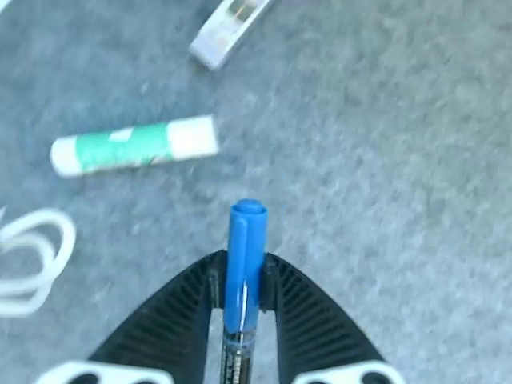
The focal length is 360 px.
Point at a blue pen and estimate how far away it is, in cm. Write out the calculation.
Pixel: (248, 220)
Endpoints: (226, 290), (259, 293)
Size in the image = √((259 − 226)² + (293 − 290)²) = 33 px
Physical size ≈ 1.1 cm
Depth = focal length × physical size / size in the image = 360 × 1.1 / 33 = 12.0 cm
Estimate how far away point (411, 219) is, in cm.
20.8
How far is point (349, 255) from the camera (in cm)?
21.2
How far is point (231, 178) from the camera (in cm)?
20.1
